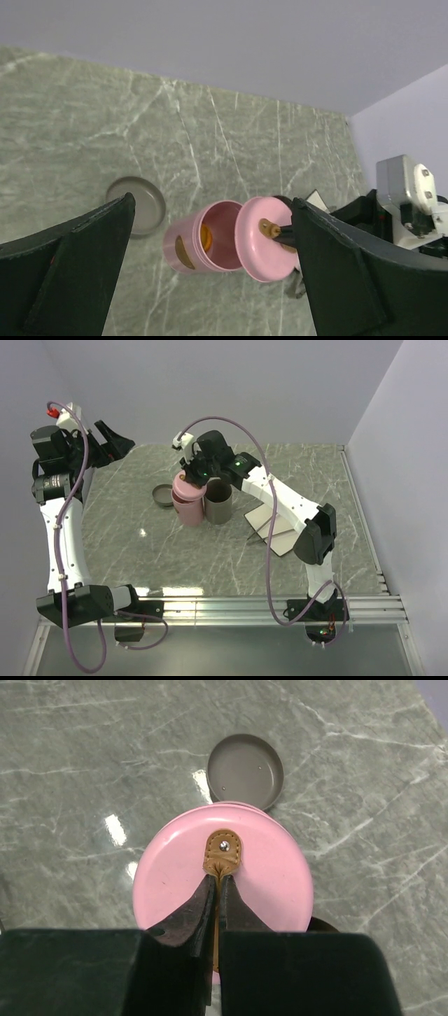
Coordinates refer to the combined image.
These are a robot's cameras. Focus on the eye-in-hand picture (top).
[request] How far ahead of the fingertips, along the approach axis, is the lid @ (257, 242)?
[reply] 0.060 m
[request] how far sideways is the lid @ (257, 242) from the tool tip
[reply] Right 0.046 m
